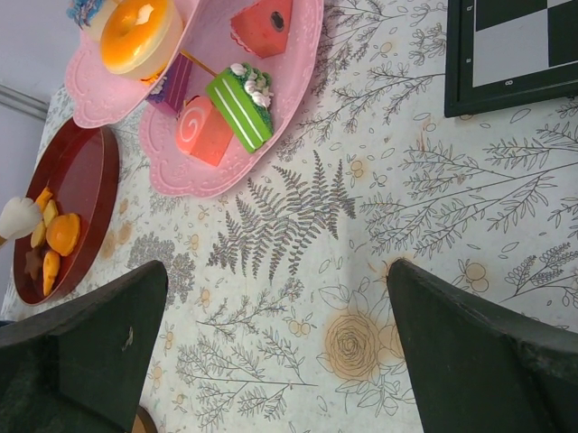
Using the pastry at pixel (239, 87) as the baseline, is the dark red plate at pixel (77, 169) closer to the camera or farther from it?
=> farther
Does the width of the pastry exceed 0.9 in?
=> yes
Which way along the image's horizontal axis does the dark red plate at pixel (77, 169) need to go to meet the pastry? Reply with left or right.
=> right
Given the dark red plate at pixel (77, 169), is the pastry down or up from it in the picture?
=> up
